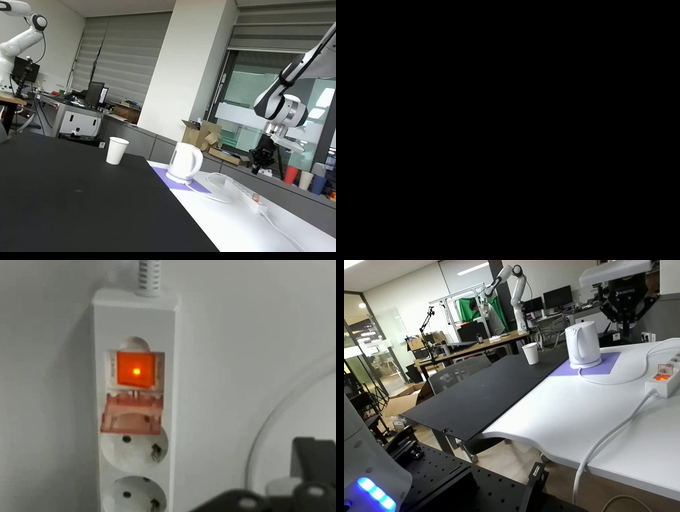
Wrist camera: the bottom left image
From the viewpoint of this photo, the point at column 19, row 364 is 330 mm away.
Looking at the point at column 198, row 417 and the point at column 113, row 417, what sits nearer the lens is the point at column 113, row 417.
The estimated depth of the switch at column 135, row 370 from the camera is 290 mm.
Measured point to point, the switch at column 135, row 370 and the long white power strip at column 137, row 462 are 62 mm apart.
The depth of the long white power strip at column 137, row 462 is 313 mm.
